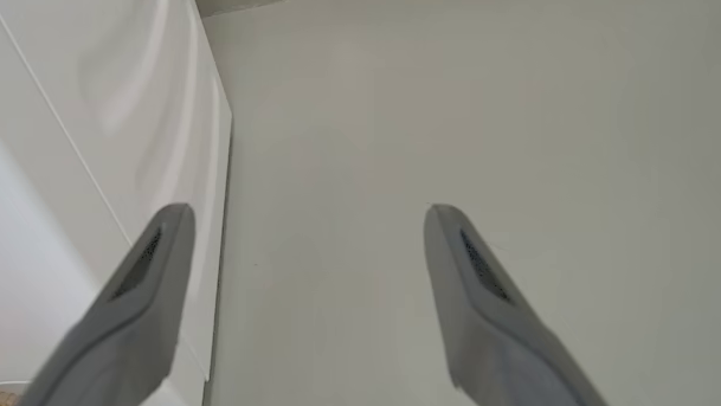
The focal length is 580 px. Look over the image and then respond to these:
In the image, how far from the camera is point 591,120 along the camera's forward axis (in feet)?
2.388

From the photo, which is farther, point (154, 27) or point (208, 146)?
point (208, 146)

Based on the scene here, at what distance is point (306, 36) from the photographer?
953 millimetres

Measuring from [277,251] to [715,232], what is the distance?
43.3 centimetres

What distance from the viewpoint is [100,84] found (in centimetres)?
36.4

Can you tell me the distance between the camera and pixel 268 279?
2.001 ft

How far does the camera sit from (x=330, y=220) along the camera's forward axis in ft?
2.162

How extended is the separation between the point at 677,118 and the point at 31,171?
69.3 centimetres

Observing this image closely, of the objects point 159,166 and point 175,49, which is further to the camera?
point 175,49

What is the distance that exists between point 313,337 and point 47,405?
507 mm

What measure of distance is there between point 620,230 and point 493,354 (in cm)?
57.7

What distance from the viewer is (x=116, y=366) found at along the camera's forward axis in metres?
0.071

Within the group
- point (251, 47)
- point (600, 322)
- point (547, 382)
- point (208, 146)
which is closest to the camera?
point (547, 382)

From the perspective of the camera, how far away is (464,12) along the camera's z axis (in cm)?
94.1

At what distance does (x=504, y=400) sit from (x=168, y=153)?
1.511 ft

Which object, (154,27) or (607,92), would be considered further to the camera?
(607,92)

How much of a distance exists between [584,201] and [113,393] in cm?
63.0

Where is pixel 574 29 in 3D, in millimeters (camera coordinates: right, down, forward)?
(305, -253, 871)

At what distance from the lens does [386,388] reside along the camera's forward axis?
51.8cm

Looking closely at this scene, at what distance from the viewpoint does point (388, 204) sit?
2.194 ft

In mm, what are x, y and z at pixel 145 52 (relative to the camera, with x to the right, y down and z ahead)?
(-182, -126, 464)

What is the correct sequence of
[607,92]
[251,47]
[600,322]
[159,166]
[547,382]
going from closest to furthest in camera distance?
1. [547,382]
2. [159,166]
3. [600,322]
4. [607,92]
5. [251,47]

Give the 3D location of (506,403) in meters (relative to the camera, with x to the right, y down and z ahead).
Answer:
(0.018, 0.026, 0.079)
